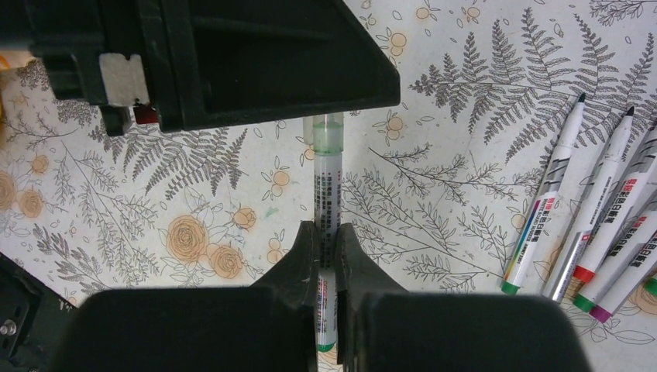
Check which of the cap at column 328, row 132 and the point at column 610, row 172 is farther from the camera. The point at column 610, row 172
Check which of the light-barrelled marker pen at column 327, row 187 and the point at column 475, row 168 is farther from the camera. The point at column 475, row 168
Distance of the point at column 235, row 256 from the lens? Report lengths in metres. 0.269 metres
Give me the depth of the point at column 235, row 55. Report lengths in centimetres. 9.3 centimetres
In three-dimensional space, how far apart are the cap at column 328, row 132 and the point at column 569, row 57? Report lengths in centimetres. 19.0 centimetres
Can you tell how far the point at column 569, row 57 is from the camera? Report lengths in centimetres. 21.4 centimetres
